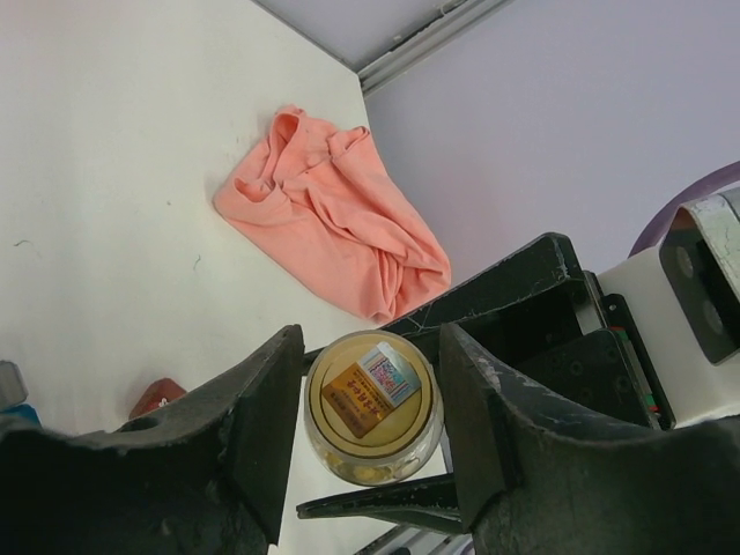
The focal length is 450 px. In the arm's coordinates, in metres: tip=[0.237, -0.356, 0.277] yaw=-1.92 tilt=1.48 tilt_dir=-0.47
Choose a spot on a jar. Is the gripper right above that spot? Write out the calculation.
Jar: pixel (374, 409)
Going straight down, the gripper lands at: (369, 334)
Offset right in the image: about -0.004 m
Offset up in the image: about -0.027 m
Image right, in the arm's axes = (cos(yaw), sin(yaw)) = (cos(-1.92), sin(-1.92)) = (-0.342, -0.940)
Image up, in the arm's axes = (-sin(yaw), cos(yaw)) = (0.940, -0.342)
Move = offset right * image right + offset up * image up = -0.004 * (-0.342, -0.940) + (-0.027) * (0.940, -0.342) = (-0.024, 0.013) m
New position = tip + move = (0.237, -0.356) + (-0.024, 0.013) = (0.213, -0.343) m
Distance to move = sqrt((-0.024)^2 + 0.013^2) = 0.027 m
Lined up (within 0.02 m)? 0.027 >= 0.02, so no
